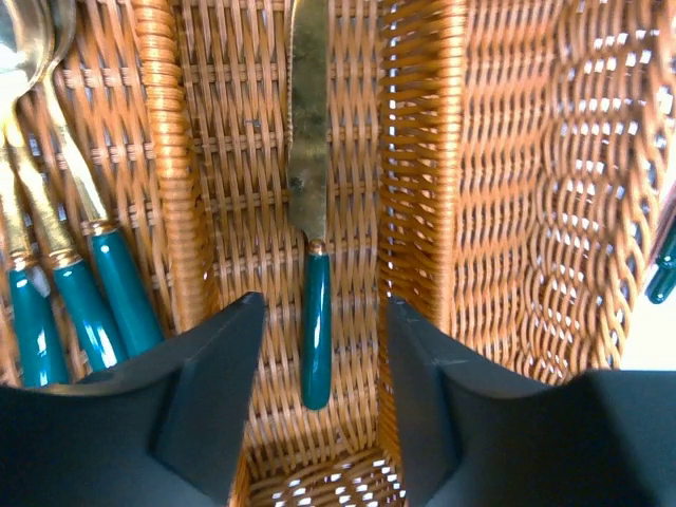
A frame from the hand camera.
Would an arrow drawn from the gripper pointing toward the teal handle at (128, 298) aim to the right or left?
left
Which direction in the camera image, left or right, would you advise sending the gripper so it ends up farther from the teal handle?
right
